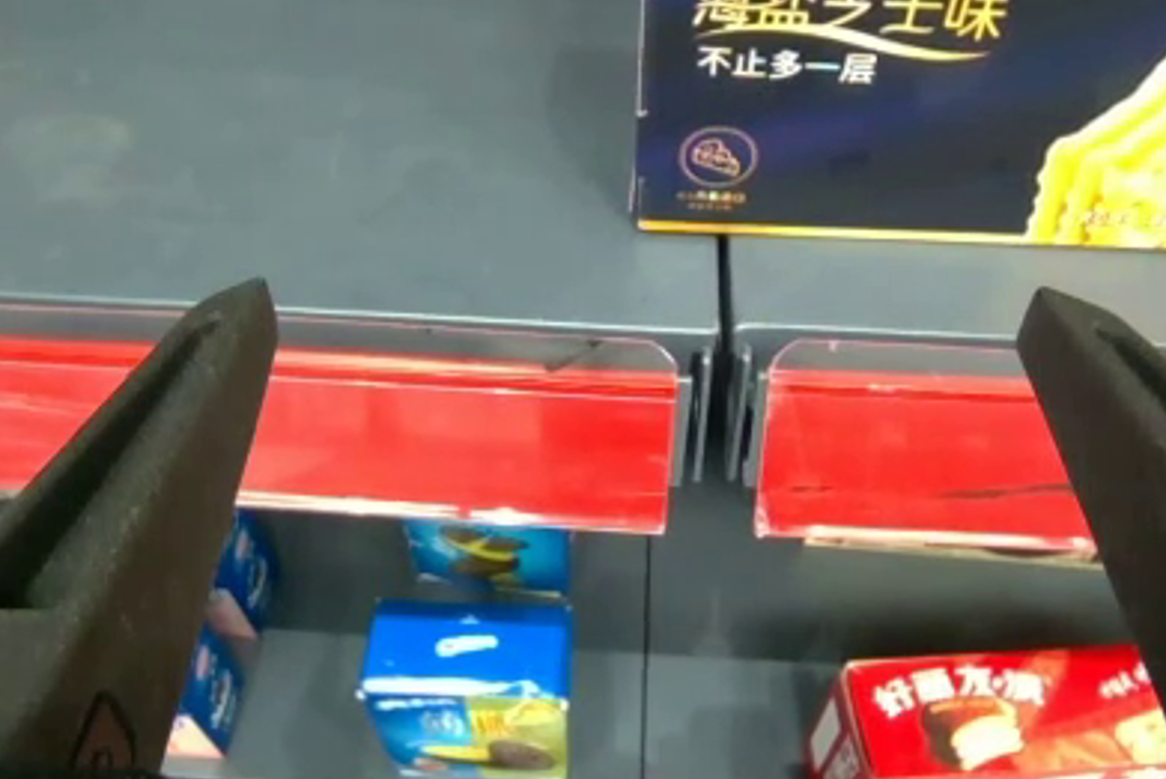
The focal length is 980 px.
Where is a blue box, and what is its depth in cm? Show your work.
Pixel: (466, 661)
Opposite edges: (362, 685), (568, 695)
Size in pixels = sqrt((568 - 362)^2 + (695 - 685)^2) = 206 px
Physical size ≈ 9.5 cm
Depth = focal length * physical size / size in pixels = 980 * 9.5 / 206 = 45.2 cm
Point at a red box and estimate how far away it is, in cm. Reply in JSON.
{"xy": [991, 744], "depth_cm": 44.5}
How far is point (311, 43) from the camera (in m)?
0.284
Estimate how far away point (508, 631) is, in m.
0.457
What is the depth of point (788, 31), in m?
0.192
